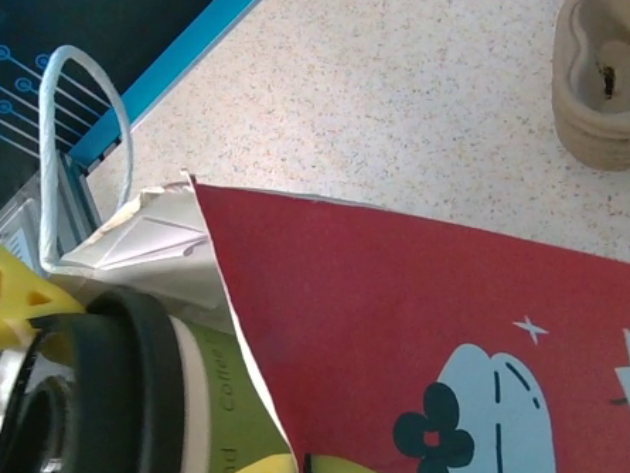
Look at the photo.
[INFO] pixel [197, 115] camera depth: 60 cm.
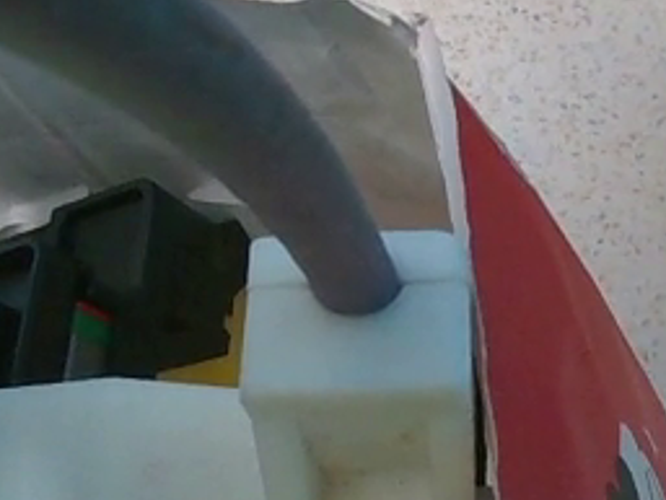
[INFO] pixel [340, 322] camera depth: 10 cm.
